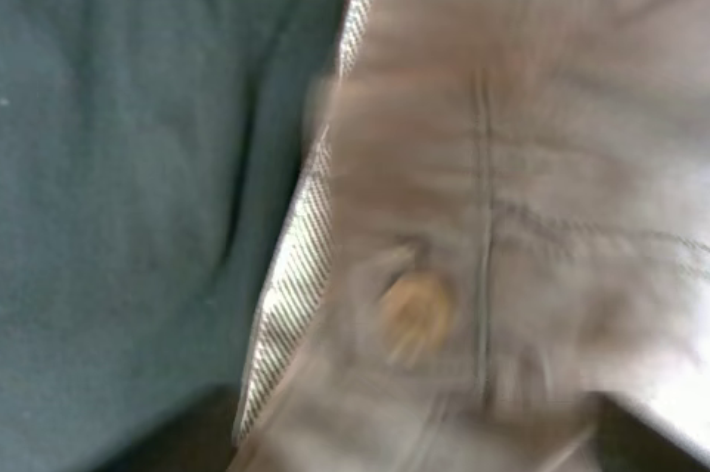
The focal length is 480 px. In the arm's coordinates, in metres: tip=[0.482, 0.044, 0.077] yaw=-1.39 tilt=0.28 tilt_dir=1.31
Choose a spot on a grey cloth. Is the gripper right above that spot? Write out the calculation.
Grey cloth: pixel (127, 77)
Spot straight below the gripper: (460, 295)
Error right in the image ≈ -0.116 m
Error up in the image ≈ 0.062 m
Image right, in the arm's axes = (cos(yaw), sin(yaw)) = (cos(-1.39), sin(-1.39)) = (0.180, -0.984)
Image up, in the arm's axes = (-sin(yaw), cos(yaw)) = (0.984, 0.180)
Move = error right × image right + error up × image up = -0.116 × (0.180, -0.984) + 0.062 × (0.984, 0.180) = (0.040, 0.125) m
Target = tip + move = (0.482, 0.044) + (0.040, 0.125) = (0.522, 0.169) m
Distance to move = √(0.040² + 0.125²) = 0.131 m
Lined up (within 0.02 m)? 0.131 ≥ 0.02, so no
